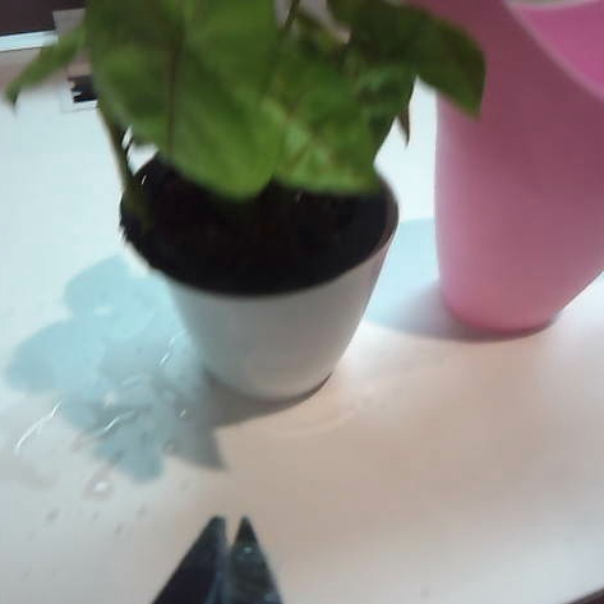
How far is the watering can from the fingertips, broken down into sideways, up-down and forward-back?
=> Right by 137 mm, then up by 7 mm, then forward by 206 mm.
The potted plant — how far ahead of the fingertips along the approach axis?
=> 205 mm.
